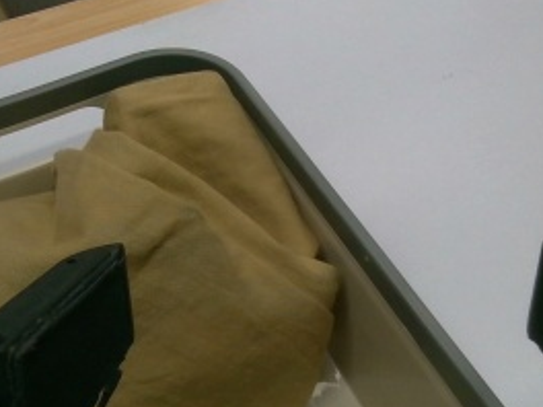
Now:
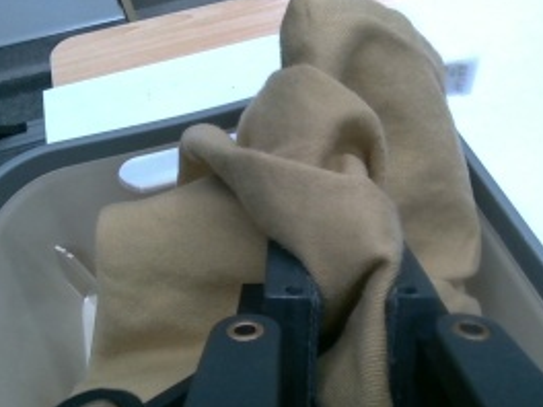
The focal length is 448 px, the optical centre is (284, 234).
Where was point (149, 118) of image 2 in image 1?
out of view
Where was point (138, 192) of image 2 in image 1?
out of view
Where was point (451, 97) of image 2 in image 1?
[300, 74]
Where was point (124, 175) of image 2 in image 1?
out of view
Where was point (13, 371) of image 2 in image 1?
out of view
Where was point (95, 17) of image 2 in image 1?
out of view
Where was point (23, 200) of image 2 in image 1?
out of view
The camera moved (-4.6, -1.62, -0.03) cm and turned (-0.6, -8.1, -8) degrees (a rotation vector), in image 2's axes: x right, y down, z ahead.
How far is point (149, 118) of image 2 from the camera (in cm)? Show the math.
Same point in image 1: out of view, so can't triangulate
Depth: about 31.4 cm
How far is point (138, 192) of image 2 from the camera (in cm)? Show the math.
Same point in image 1: out of view, so can't triangulate
Depth: about 21.4 cm
